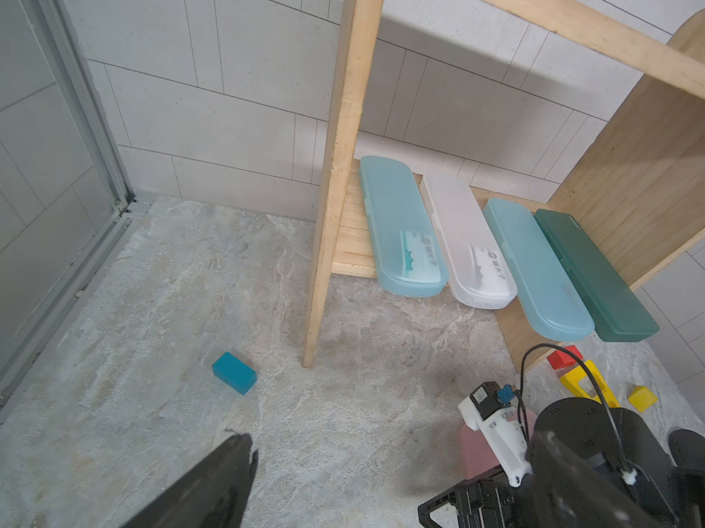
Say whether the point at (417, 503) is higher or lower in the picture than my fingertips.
Lower.
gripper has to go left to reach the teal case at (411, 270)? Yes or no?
No.
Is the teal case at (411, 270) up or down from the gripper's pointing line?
Down.
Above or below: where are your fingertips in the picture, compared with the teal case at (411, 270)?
Below.
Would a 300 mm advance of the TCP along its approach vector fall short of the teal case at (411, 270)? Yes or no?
No.
